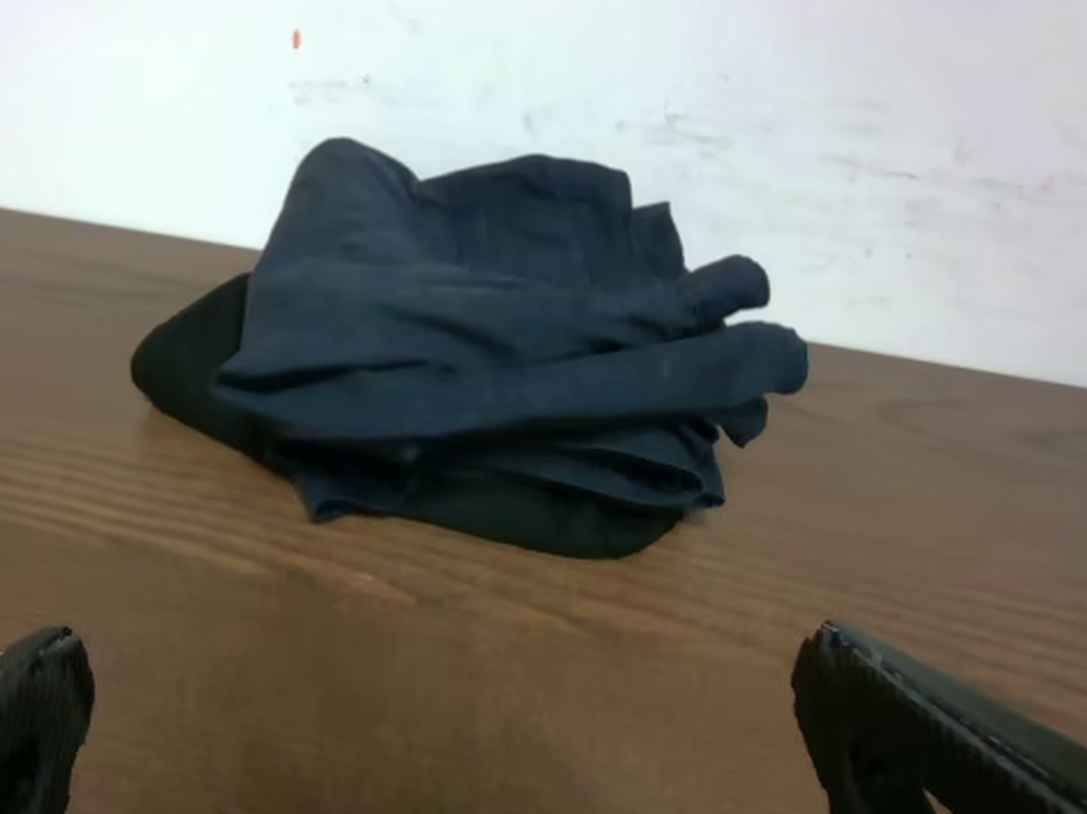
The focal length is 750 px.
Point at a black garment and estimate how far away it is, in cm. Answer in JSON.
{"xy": [491, 338], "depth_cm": 31.7}
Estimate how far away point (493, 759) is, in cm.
26.6
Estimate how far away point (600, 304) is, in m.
0.332
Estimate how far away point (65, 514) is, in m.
0.341
